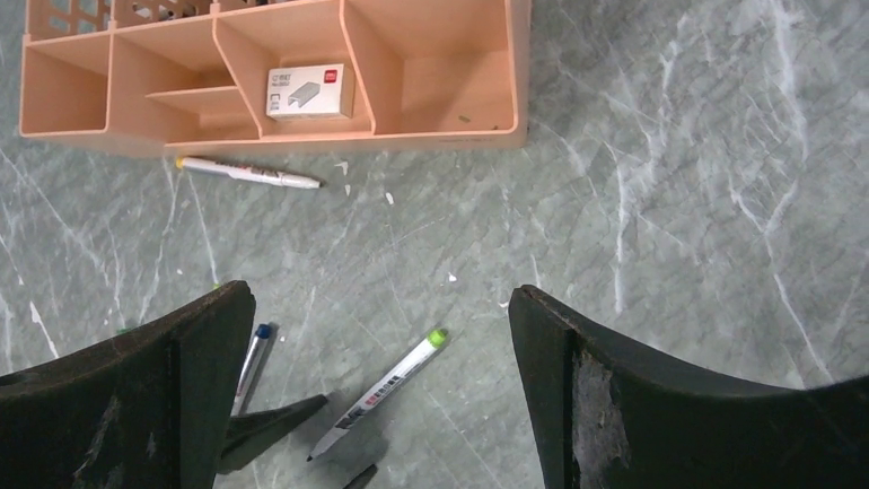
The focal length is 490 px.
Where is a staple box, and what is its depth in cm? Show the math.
Position in the image: (308, 90)
Opposite edges: (309, 66), (310, 117)
Span in pixels = sqrt((310 - 309)**2 + (117 - 66)**2) = 51 px
Actual span ~ 3.2 cm
Depth = focal length * actual span / span in pixels = 490 * 3.2 / 51 = 30.7 cm
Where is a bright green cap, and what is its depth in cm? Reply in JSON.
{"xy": [438, 334], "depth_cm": 30.5}
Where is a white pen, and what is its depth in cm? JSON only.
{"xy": [236, 171], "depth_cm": 36.1}
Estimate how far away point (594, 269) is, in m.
0.283
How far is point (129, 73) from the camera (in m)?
0.312
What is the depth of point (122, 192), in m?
0.415
